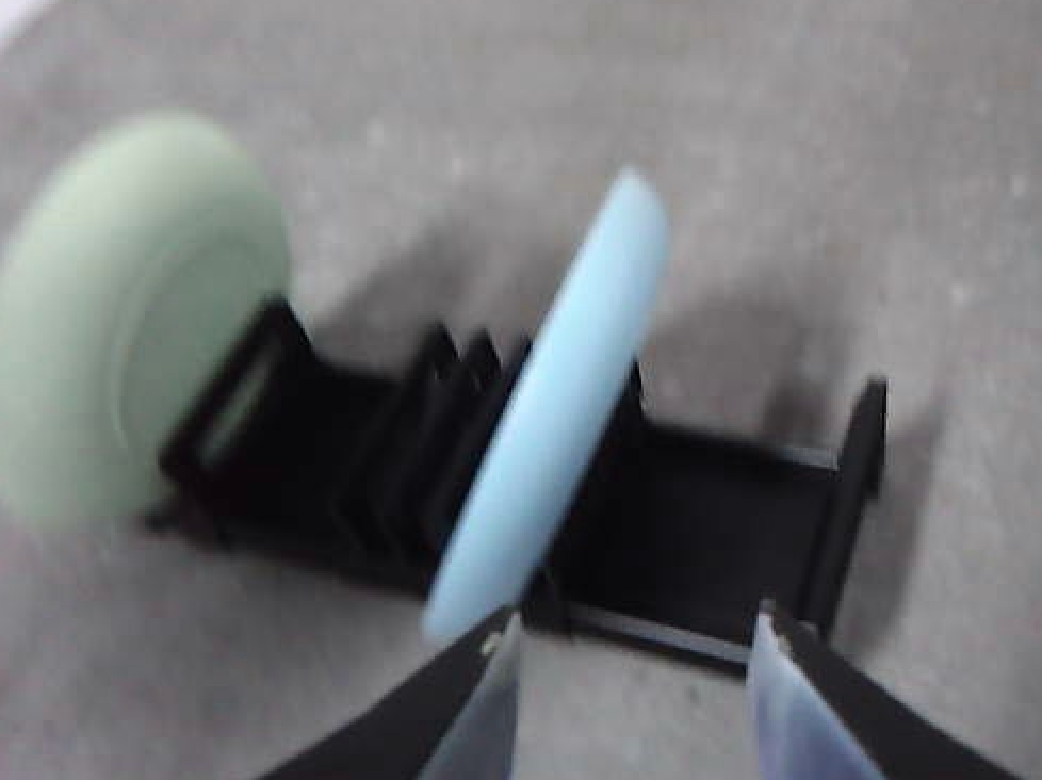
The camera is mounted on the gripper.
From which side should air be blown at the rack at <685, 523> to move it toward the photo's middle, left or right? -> right
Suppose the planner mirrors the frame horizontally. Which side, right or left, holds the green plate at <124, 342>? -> right
